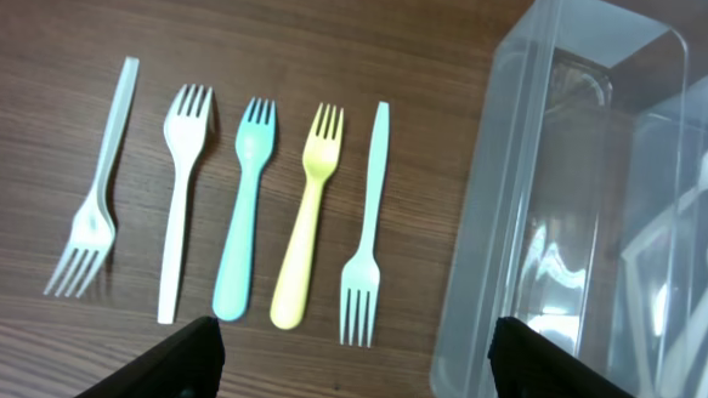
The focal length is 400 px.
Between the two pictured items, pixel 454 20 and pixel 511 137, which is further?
pixel 454 20

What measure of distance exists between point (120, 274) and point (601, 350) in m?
0.35

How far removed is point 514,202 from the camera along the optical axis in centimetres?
21.1

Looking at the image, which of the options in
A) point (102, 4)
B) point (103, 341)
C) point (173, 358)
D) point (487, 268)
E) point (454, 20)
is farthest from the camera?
point (454, 20)

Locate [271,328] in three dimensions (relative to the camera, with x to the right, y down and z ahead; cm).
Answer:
(-5.6, 8.8, 27.0)

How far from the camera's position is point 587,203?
0.32m

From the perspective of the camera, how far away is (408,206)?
0.974ft

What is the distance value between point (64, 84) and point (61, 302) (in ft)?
0.49

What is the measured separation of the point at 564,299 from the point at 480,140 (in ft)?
0.46

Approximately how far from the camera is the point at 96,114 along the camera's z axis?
0.28 m

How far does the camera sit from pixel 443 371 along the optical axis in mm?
263

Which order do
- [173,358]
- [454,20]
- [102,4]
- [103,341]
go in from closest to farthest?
1. [173,358]
2. [103,341]
3. [102,4]
4. [454,20]

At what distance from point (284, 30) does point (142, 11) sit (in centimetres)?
10.4

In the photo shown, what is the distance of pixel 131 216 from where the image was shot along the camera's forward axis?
0.880 feet

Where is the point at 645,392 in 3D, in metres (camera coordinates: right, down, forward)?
(0.224, 0.149, 0.296)

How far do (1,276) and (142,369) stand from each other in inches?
10.38

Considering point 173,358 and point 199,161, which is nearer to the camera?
point 173,358

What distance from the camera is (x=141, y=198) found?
271 millimetres

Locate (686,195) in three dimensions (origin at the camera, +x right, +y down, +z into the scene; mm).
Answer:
(286, -3, 329)

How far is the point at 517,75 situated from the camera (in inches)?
10.39

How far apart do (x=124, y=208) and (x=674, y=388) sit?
426 mm

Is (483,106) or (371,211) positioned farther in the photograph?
(483,106)

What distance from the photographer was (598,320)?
30.4 centimetres
